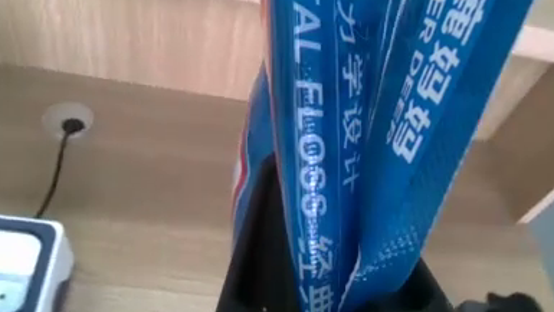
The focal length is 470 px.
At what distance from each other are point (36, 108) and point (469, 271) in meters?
0.560

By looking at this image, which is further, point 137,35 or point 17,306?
point 137,35

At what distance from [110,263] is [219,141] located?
0.699 feet

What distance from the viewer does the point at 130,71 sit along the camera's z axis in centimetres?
60.8

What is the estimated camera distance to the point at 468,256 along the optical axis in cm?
57.7

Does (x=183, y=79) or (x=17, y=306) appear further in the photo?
(x=183, y=79)

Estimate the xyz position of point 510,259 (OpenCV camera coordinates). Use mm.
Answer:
(294, 131, 587)

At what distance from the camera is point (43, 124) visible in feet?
1.811

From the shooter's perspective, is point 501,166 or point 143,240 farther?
point 501,166

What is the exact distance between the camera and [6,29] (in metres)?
0.569

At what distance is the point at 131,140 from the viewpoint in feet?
1.864

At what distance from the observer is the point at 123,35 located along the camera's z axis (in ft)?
1.874

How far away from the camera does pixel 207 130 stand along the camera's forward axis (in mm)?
611

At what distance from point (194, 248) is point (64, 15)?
314 mm

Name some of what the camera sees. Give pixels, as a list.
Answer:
- blue packet [387,79]

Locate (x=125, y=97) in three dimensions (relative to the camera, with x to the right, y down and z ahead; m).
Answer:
(-0.196, -0.076, 0.610)

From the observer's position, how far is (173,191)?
1.757 ft

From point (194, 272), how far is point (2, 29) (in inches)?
14.94
